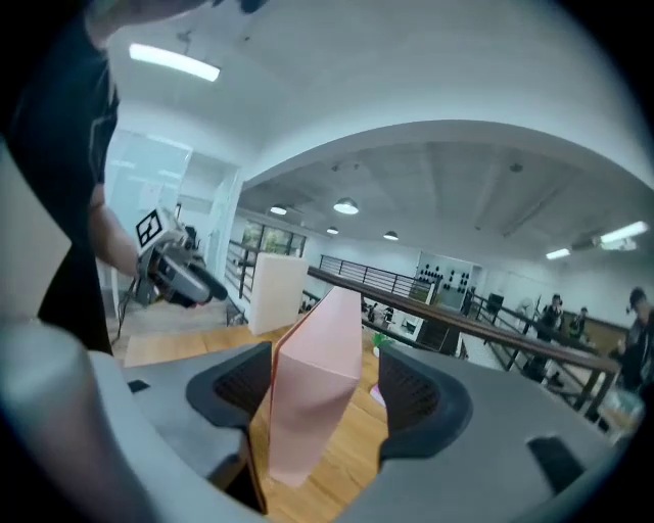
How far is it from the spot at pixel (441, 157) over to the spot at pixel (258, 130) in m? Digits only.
3.63
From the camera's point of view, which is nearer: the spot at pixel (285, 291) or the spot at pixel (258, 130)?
spot at pixel (285, 291)
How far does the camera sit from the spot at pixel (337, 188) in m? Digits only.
4.79
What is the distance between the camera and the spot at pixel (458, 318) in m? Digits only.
0.61
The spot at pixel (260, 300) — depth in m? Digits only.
0.55
